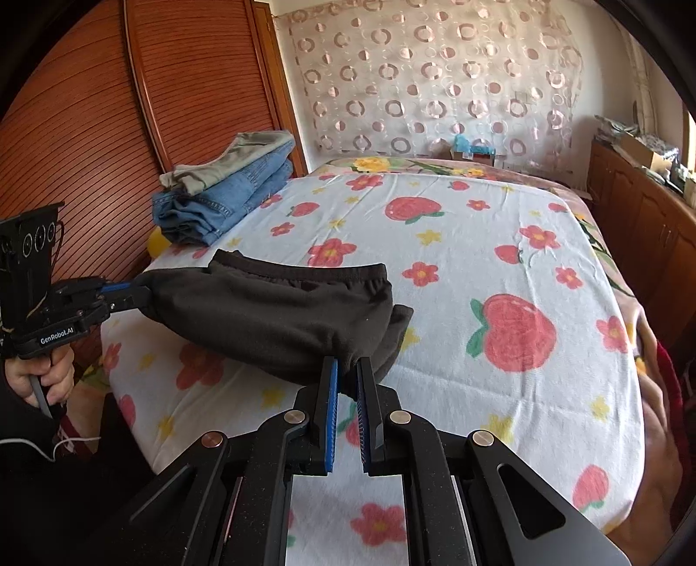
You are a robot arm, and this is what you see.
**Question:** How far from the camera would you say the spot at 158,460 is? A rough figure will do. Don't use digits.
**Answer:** seven inches

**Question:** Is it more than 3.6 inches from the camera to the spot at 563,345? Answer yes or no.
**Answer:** yes

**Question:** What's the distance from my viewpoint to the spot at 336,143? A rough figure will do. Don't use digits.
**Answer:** eighty-four inches

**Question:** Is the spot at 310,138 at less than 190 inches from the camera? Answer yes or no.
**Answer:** yes

